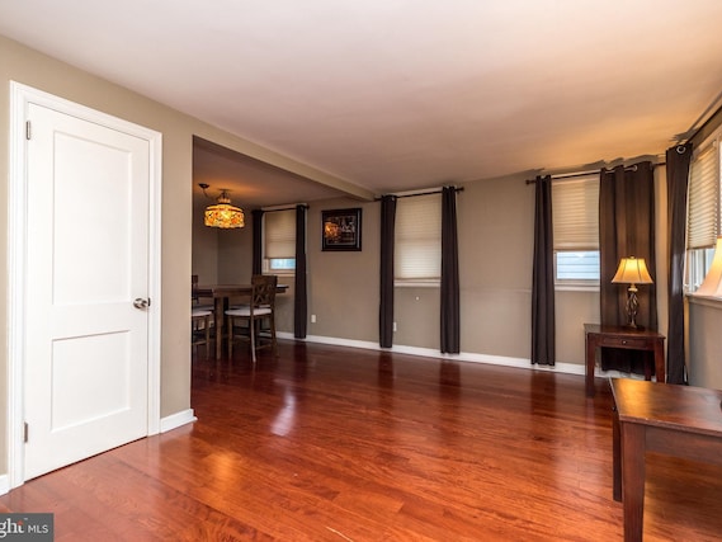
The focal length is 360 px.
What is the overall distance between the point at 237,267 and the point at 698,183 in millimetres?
6405

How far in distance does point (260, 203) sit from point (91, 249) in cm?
395

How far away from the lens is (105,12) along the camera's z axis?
1.64m

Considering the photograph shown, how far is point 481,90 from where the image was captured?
2.25 metres

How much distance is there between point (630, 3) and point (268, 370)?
4.11 metres

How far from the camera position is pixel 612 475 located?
6.14 feet

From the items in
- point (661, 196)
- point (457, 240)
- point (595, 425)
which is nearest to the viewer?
point (595, 425)

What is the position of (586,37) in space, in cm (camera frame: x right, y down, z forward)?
(112, -115, 172)

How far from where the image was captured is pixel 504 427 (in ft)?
8.31

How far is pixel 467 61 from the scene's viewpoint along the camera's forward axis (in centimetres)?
193

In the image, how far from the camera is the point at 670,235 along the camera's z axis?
295 centimetres

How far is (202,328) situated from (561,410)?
5396 millimetres

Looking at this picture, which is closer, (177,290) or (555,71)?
(555,71)

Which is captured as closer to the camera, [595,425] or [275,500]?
[275,500]

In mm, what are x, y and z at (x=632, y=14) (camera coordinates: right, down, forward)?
(1225, -1154, 1562)

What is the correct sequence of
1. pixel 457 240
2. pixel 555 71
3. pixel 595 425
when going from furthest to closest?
pixel 457 240
pixel 595 425
pixel 555 71

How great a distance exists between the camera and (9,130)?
1847 millimetres

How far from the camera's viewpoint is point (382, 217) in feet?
16.8

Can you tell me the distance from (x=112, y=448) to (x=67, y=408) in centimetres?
39

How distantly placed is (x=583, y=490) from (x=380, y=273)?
3.69 m

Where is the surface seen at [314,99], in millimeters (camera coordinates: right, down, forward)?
(-313, -1158, 2416)

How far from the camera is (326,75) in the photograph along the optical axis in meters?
2.11

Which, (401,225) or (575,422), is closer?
(575,422)
